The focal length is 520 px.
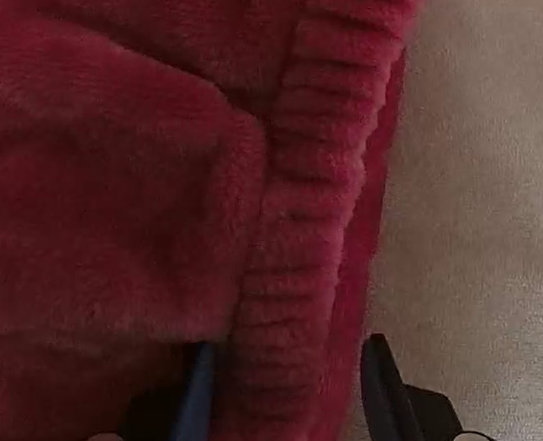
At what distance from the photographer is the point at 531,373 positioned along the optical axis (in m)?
0.135

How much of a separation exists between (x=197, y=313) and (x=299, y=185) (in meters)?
0.036

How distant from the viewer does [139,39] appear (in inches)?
4.45

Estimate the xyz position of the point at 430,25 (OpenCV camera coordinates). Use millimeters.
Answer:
(53, -65, 159)

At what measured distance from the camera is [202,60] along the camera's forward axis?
11.3cm

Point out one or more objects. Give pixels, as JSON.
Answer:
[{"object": "ribbed waistband", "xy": [326, 175]}]

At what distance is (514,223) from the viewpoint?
0.472 ft

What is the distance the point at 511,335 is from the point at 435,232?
0.039 metres

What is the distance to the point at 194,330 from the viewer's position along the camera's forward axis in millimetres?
113

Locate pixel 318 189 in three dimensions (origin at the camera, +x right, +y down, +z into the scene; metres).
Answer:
(0.010, -0.007, 0.112)

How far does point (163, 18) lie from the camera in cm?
11.2

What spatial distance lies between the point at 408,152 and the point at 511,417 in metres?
0.087

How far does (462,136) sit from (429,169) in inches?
0.60

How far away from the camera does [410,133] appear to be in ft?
0.510

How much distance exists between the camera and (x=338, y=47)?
0.107 meters
